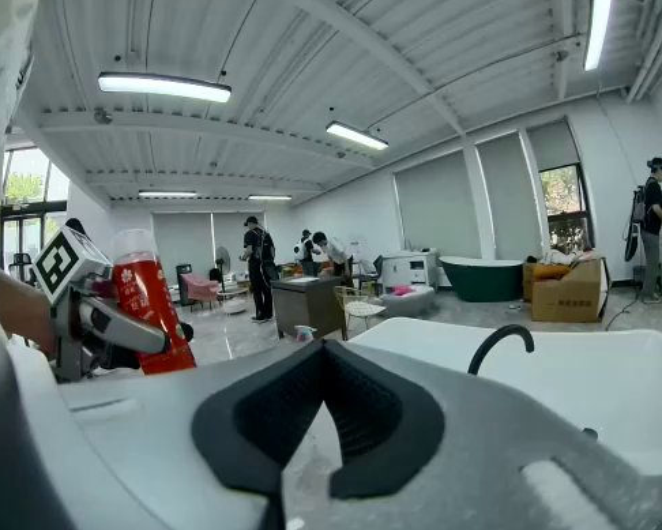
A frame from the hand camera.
Measured in 3D, the distance from the point at (497, 206) to the point at (284, 184) is 4.3 metres.
From the viewpoint of this photo, the point at (413, 203) is 3.8 metres away.
The direct distance between the point at (413, 203) and the point at (482, 115) works out to 2.0 metres.
Between the point at (284, 184) and the point at (491, 305), the nearer to the camera turns out to be the point at (491, 305).
The point at (497, 206) lies at roughly 2.7 metres from the camera.
